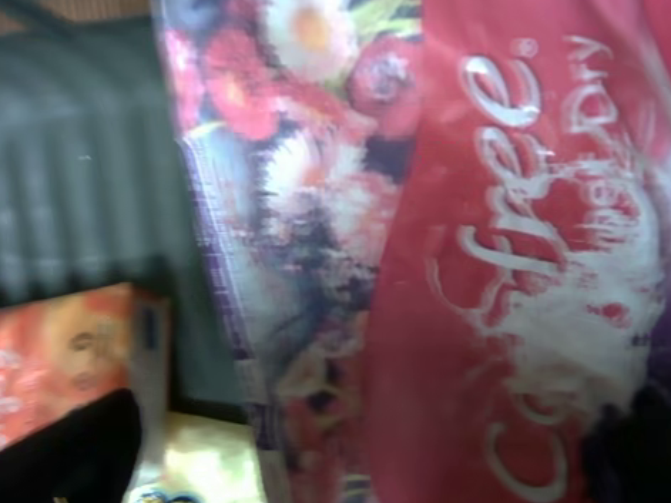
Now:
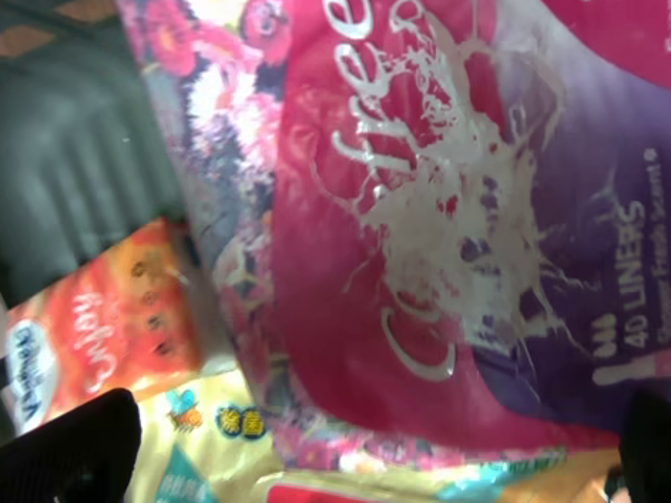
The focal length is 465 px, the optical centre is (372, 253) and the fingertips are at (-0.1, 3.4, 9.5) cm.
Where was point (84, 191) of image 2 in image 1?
[18, 205]
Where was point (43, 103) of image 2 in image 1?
out of view
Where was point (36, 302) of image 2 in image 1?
out of view
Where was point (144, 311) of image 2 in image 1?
[71, 395]
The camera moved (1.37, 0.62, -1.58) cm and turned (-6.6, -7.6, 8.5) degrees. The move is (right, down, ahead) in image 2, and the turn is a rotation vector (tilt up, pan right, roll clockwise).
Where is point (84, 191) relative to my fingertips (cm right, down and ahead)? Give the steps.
Match in image 1: (18, 205)
Lens distortion: small, but the shift is too small to rely on once the turn is undone
Depth by eye ≈ 17.3 cm
Right of the camera = (x − centre x) × depth / focal length = (84 − 372) × 17.3 / 465 = -10.7 cm
Down from the camera = (y − centre y) × depth / focal length = (191 − 253) × 17.3 / 465 = -2.3 cm
From the fingertips = (right, down, depth) − fingertips = (-10.7, -2.3, 17.3) − (-0.1, 3.4, 9.5) = (-10.6, -5.7, 7.8) cm
Between the fingers? no
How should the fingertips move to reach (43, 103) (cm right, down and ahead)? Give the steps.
Match in image 1: out of view, so can't triangulate
Depth by eye ≈ 16.1 cm
Right of the camera ≈ -11.6 cm
Down from the camera ≈ -5.3 cm
From the fingertips = (right, down, depth) − fingertips = (-11.6, -5.3, 16.1) − (-0.1, 3.4, 9.5) = (-11.5, -8.7, 6.6) cm
Between the fingers? no
